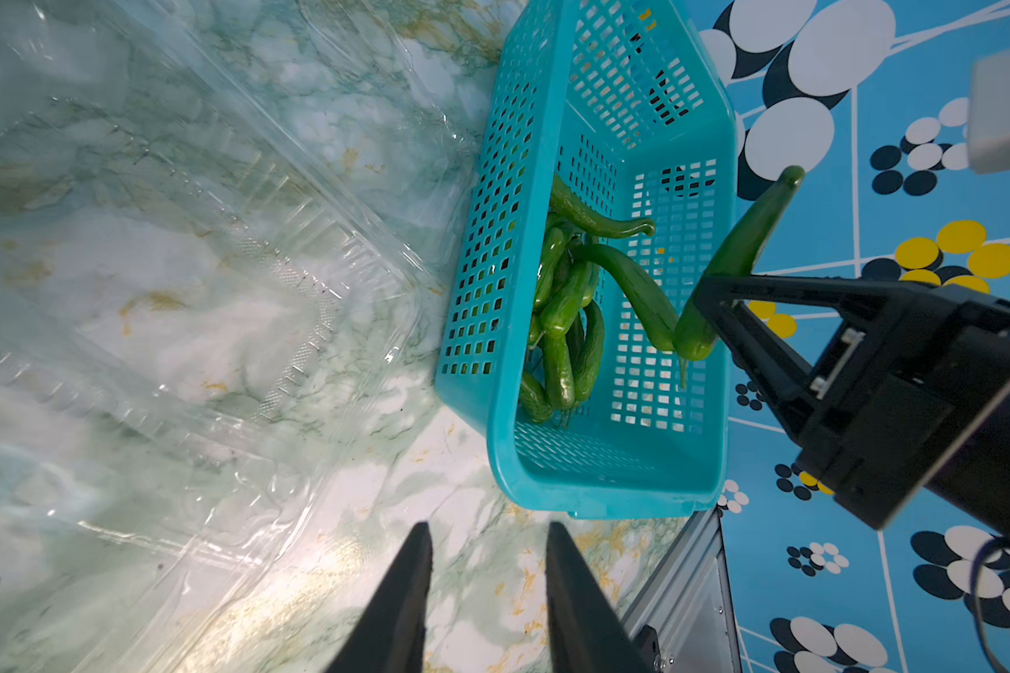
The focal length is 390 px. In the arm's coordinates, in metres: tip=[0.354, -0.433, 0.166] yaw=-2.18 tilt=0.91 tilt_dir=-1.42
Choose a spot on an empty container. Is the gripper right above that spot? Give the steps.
Empty container: pixel (196, 286)
Where the gripper would land: (293, 454)
Gap right in the picture ≈ -0.045 m
Gap up in the picture ≈ 0.076 m
Picture right, in the arm's axes = (cos(yaw), sin(yaw)) = (cos(-2.18), sin(-2.18)) = (-0.572, -0.820)
Picture up, in the arm's axes = (-sin(yaw), cos(yaw)) = (0.820, -0.572)
Move = gap right * picture right + gap up * picture up = -0.045 * (-0.572, -0.820) + 0.076 * (0.820, -0.572) = (0.088, -0.007) m
New position = tip + move = (0.354, -0.433) + (0.088, -0.007) = (0.442, -0.440) m
Distance to move = sqrt(0.088^2 + (-0.007)^2) = 0.088 m
Lined up (within 0.02 m)? 0.088 >= 0.02, so no
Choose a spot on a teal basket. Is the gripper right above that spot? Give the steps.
Teal basket: pixel (484, 269)
Where the gripper would land: (293, 454)
Gap right in the picture ≈ 0.082 m
Gap up in the picture ≈ 0.094 m
Picture right, in the arm's axes = (cos(yaw), sin(yaw)) = (cos(-2.18), sin(-2.18)) = (-0.572, -0.820)
Picture up, in the arm's axes = (-sin(yaw), cos(yaw)) = (0.820, -0.572)
Move = gap right * picture right + gap up * picture up = 0.082 * (-0.572, -0.820) + 0.094 * (0.820, -0.572) = (0.030, -0.121) m
New position = tip + move = (0.354, -0.433) + (0.030, -0.121) = (0.384, -0.554) m
Distance to move = sqrt(0.030^2 + (-0.121)^2) = 0.125 m
Lined up (within 0.02 m)? 0.125 >= 0.02, so no
